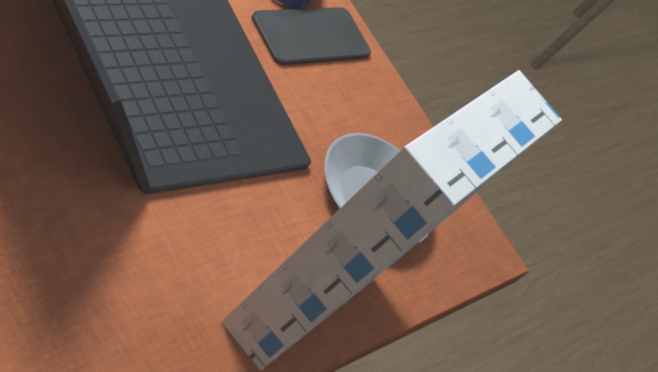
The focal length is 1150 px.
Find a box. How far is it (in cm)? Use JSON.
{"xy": [391, 215], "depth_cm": 87.5}
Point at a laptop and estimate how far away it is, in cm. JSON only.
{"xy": [182, 91], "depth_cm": 114.7}
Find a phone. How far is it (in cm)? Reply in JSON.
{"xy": [310, 35], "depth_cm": 131.5}
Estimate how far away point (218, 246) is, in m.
1.081
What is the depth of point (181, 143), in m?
1.108
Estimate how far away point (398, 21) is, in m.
2.908
